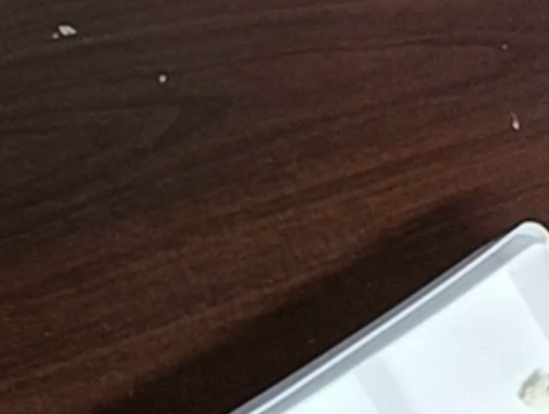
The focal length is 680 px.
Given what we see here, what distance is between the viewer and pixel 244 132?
1.078 feet

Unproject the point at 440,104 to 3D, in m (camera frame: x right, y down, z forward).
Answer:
(0.091, -0.056, 0.365)

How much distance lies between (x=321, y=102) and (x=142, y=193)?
10.4 centimetres

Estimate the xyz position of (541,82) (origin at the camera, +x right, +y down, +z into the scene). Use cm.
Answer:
(16.4, -7.6, 39.2)

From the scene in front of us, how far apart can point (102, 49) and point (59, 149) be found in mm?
57

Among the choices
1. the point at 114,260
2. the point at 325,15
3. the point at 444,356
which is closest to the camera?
the point at 114,260

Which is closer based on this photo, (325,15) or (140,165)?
(140,165)

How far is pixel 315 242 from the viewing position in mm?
320

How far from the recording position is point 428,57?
0.37m

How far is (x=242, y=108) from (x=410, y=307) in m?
0.13

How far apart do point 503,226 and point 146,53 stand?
0.21 meters

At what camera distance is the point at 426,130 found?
0.36m

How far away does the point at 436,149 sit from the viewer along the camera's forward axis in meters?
0.35

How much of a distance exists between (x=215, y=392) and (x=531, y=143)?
0.23 meters

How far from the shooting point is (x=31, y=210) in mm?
290

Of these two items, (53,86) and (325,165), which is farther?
(325,165)

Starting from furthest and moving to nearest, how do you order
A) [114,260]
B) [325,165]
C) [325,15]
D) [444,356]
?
[325,15] > [325,165] > [444,356] > [114,260]

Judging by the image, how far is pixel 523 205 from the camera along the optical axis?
358 mm

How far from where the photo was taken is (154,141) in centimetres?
31.6

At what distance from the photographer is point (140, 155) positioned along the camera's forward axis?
31.1cm

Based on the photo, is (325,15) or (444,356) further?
(325,15)

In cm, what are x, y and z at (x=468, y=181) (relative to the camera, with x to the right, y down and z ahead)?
(10.4, -1.3, 35.3)

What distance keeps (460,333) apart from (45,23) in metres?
0.26
